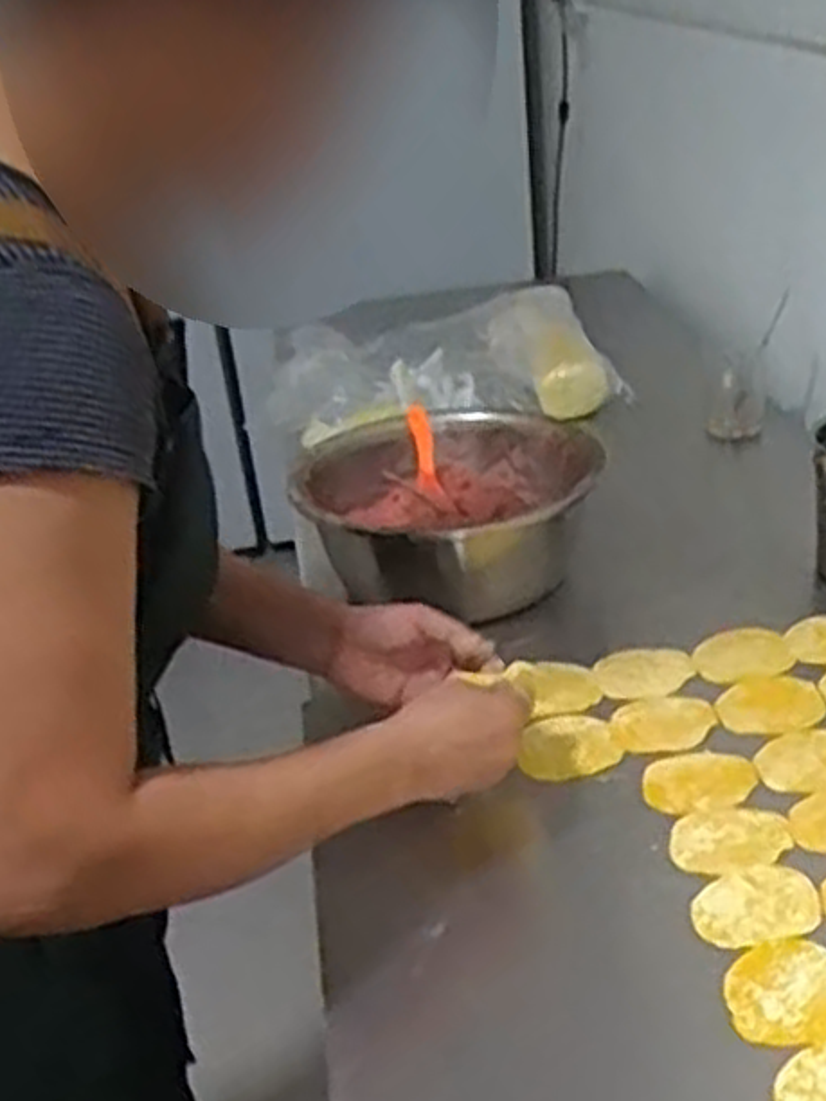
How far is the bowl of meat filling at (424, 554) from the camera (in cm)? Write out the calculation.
Edges: (290, 473), (601, 473)
Real span ~ 29.8 cm
Apparent span = 601 - 290 = 311 px
Focal length ~ 1250 px
Depth = focal length * real span / apparent span = 1250 * 29.8 / 311 = 119.8 cm
